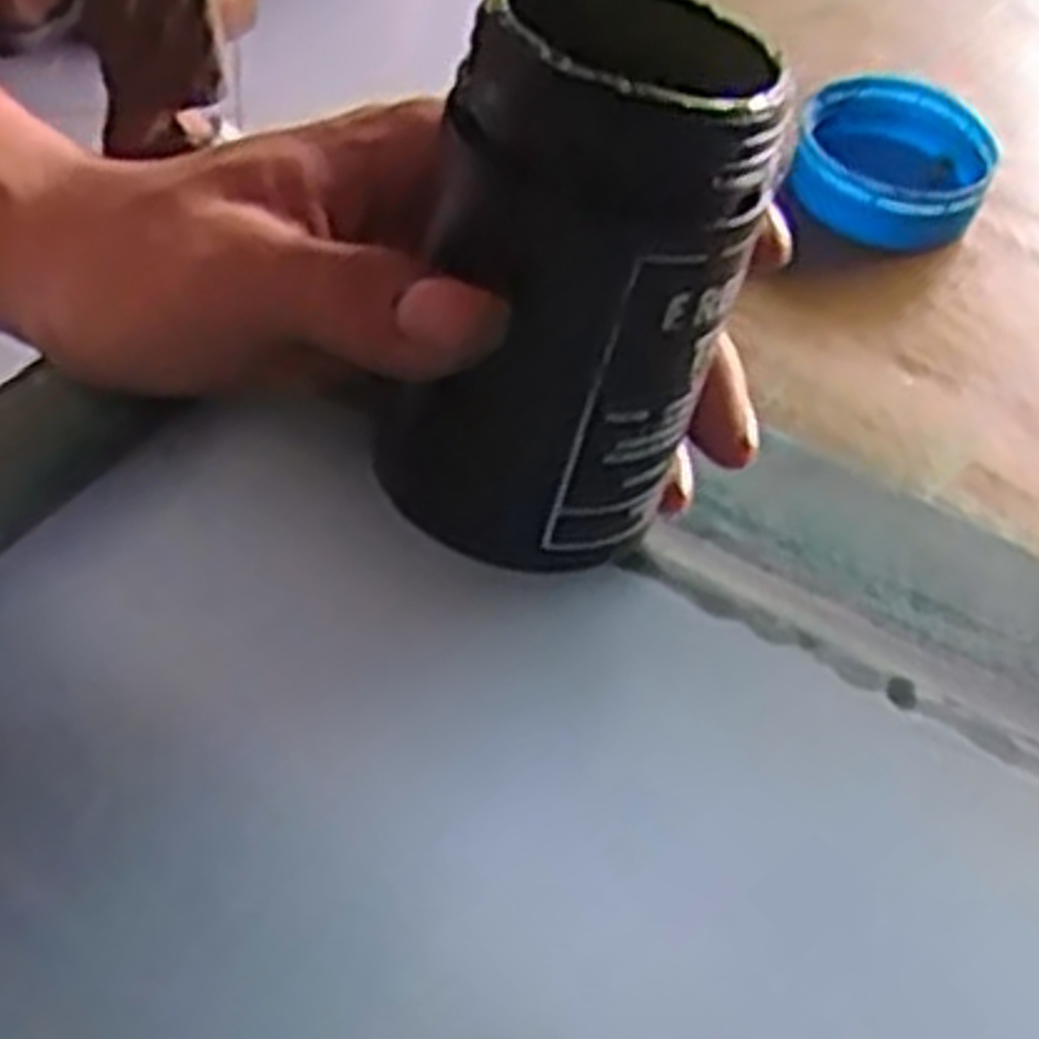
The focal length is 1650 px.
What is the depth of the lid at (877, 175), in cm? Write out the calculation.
Edge pixels: (788, 165), (998, 165)
Physical span ~ 6.6 cm
Apparent span = 998 - 788 = 210 px
Depth = focal length * physical span / apparent span = 1650 * 6.6 / 210 = 51.9 cm
